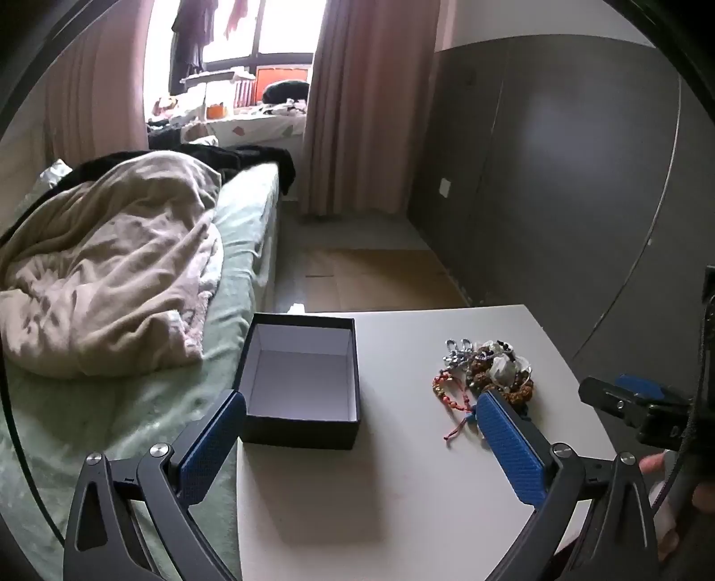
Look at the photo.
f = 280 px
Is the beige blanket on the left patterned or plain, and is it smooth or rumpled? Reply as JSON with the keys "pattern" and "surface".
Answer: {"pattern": "plain", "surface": "rumpled"}
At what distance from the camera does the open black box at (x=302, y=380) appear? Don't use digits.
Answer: two hundred seventy-eight millimetres
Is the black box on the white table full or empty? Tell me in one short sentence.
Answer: The black box is empty.
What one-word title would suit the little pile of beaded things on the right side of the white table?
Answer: Jewellery
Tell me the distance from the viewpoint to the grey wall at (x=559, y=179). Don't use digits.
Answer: five hundred ninety-nine millimetres
